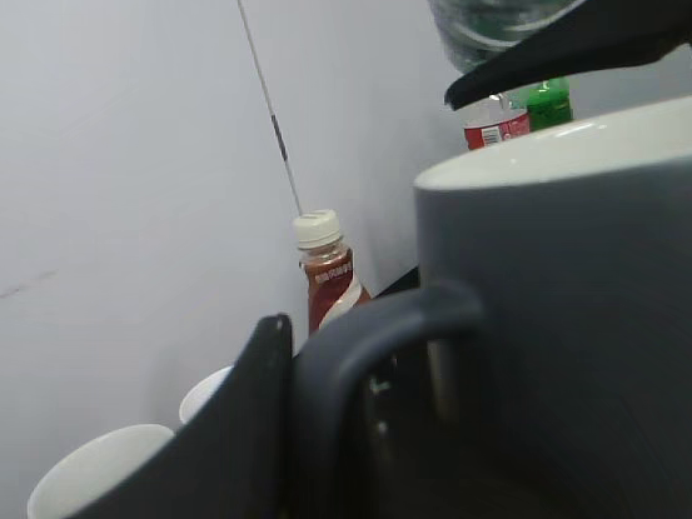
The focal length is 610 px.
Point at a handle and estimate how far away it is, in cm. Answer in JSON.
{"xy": [393, 338], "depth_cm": 9.1}
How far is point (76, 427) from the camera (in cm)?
46.1
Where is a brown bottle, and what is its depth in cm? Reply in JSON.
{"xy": [327, 275], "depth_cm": 41.6}
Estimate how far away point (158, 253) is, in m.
0.511
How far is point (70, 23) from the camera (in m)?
0.477
